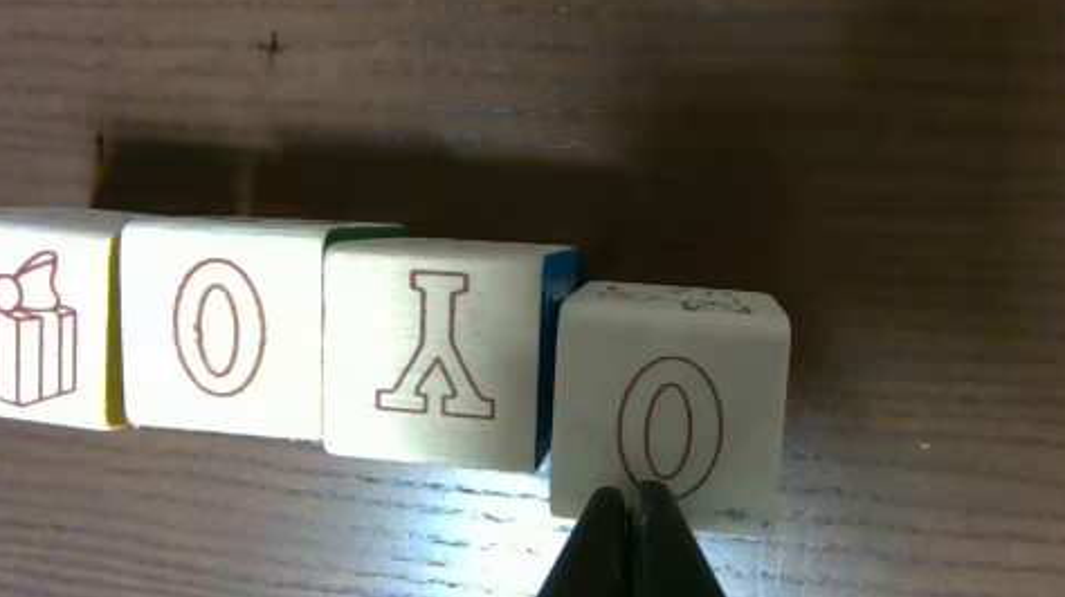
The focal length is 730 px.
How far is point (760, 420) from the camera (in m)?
0.092
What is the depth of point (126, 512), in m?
0.137
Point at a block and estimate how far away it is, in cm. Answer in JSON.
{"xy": [441, 306], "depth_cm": 9.6}
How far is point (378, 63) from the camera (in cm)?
12.4
